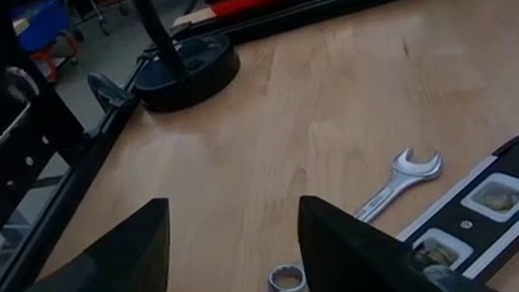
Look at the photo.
Question: Which side of the image, left or right, is farther from the level at (x=466, y=220)?
[A] left [B] right
Answer: [A]

Question: If the camera were level and pointing due south, would the wrench at (x=396, y=179) be toward the east or west?
[A] east [B] west
Answer: [B]

